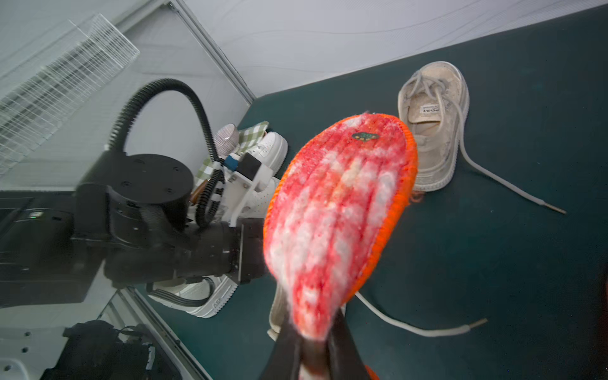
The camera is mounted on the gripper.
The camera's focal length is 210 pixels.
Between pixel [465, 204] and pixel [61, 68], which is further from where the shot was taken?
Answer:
pixel [61, 68]
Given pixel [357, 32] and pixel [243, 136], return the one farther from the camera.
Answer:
pixel [243, 136]
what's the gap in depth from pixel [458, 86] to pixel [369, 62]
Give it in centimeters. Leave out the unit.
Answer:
24.9
